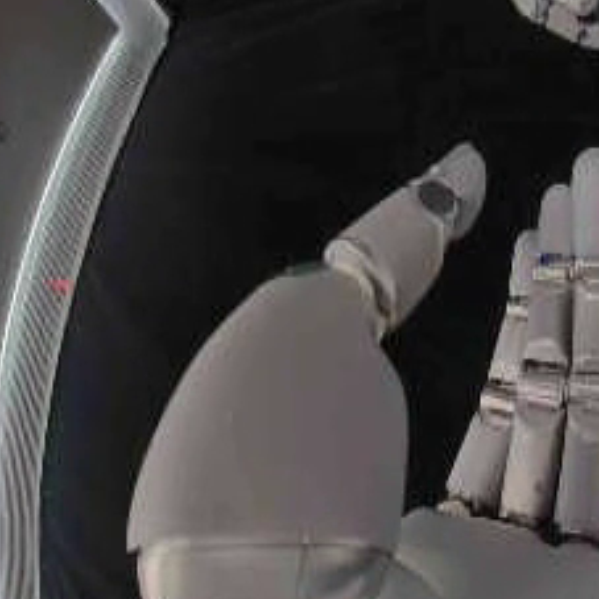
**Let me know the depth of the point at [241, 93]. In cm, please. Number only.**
112.5

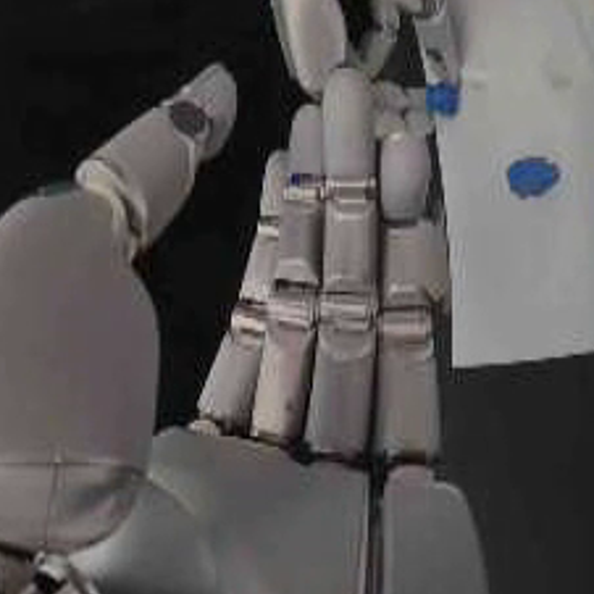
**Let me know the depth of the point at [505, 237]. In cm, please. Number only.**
22.0

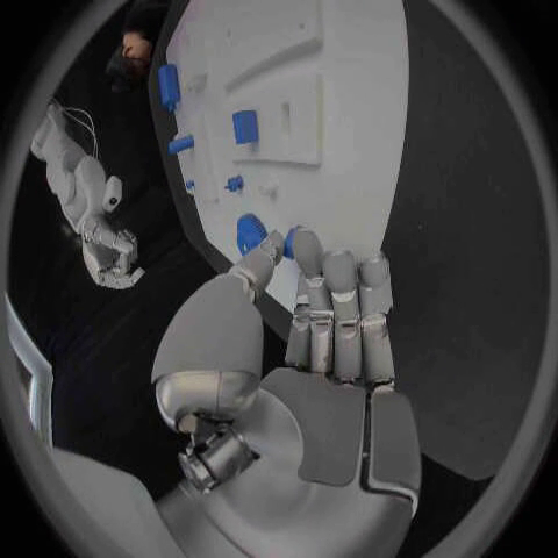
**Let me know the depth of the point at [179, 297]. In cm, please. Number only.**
82.6

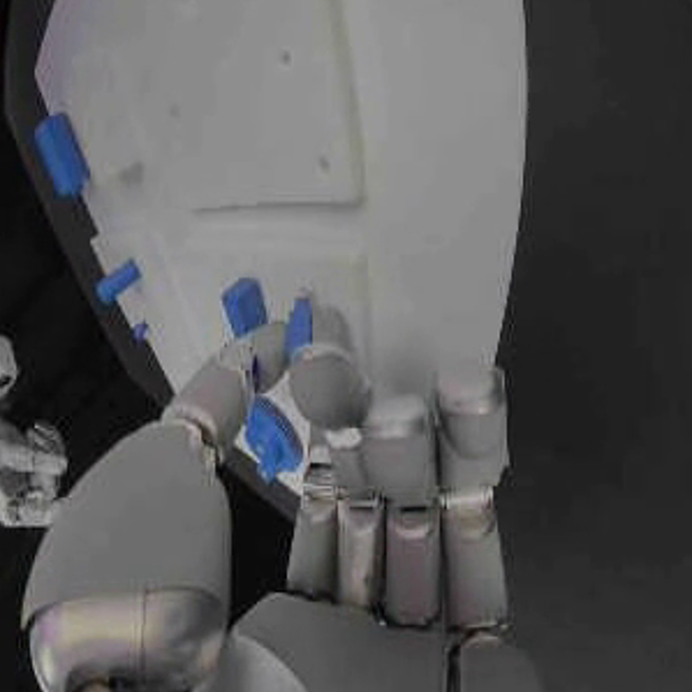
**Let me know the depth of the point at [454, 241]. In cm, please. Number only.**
10.1

